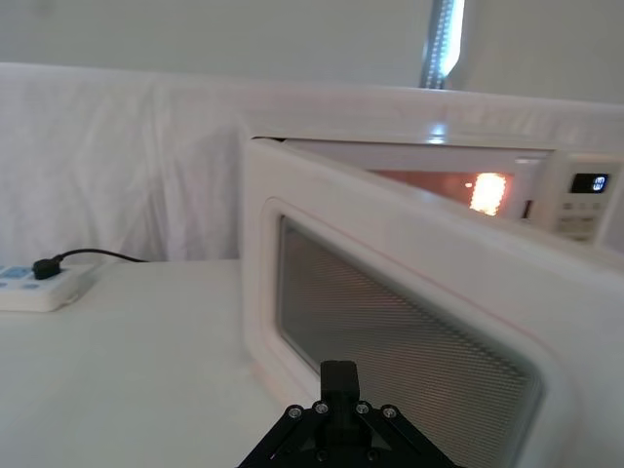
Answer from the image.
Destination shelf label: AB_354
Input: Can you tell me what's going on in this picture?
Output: A black gripper is in front of a white microwave with its door open and its light on, with a power strip off to the left.
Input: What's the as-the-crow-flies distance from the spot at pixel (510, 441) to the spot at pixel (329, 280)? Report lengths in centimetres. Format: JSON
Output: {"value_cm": 15.5}
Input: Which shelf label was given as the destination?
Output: AB_354
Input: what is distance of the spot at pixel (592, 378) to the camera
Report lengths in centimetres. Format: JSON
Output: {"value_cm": 15.2}
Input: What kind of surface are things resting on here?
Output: They are on a plain white tabletop.
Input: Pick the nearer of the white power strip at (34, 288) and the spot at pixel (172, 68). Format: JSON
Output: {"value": "white power strip at (34, 288)"}
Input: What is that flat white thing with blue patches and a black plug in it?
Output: A power strip
